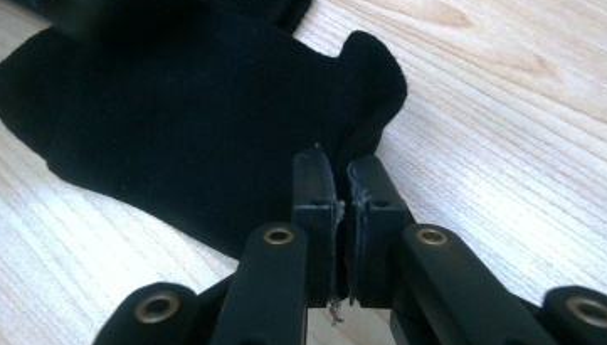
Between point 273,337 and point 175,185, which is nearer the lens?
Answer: point 273,337
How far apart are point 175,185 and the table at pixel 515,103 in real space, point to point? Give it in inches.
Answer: 5.0 inches
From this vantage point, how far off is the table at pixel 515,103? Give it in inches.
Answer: 5.5 inches
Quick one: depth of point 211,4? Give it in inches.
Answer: 5.5 inches
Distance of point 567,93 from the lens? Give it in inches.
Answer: 5.5 inches
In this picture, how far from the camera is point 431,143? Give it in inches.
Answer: 5.3 inches
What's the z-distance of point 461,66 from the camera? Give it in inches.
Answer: 5.7 inches
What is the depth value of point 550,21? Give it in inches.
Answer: 5.8 inches
